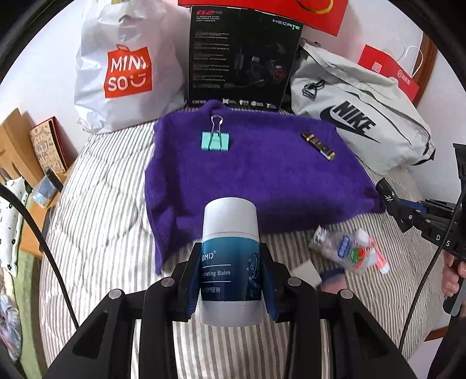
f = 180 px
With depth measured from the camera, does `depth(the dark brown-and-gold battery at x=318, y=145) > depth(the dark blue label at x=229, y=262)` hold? yes
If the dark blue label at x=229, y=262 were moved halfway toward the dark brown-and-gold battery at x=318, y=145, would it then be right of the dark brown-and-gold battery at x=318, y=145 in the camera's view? no
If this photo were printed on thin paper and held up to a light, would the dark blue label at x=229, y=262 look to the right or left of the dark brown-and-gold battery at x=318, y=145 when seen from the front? left
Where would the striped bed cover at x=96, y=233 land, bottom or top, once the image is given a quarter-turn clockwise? top
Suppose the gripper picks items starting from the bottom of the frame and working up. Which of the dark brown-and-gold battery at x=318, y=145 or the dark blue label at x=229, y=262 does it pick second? the dark brown-and-gold battery
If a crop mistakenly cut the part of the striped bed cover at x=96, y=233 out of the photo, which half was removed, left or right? left
